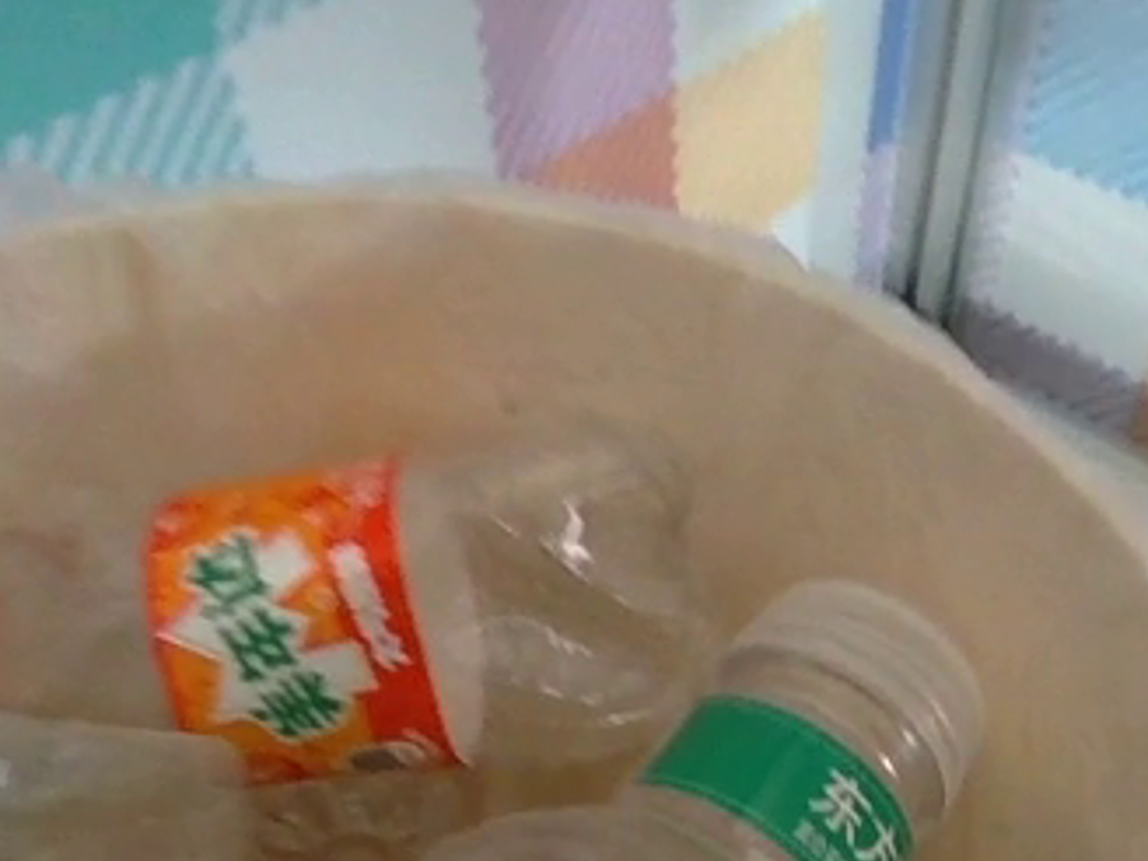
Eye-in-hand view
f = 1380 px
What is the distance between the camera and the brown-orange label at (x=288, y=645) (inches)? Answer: From the lens, the brown-orange label at (x=288, y=645) is about 8.3 in away.
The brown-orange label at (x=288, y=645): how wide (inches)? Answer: A gripper closing on the brown-orange label at (x=288, y=645) needs an opening of about 1.6 in.
